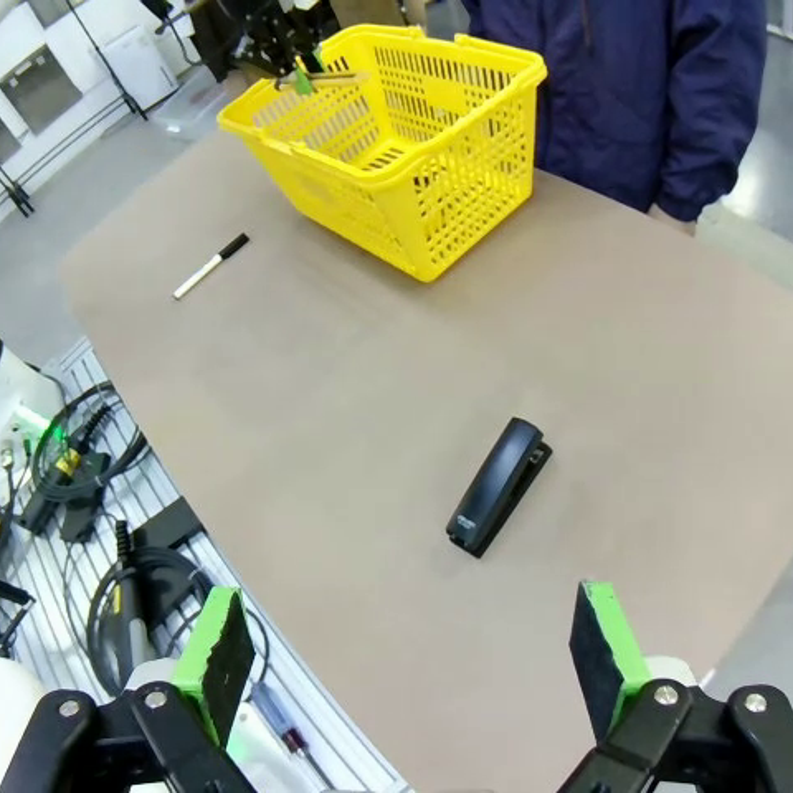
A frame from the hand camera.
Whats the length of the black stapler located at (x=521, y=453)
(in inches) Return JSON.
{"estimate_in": 4.5}
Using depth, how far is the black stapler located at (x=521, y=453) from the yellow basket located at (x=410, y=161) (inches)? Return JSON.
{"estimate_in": 10.8}
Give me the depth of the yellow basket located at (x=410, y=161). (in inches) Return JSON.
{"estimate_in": 19.8}
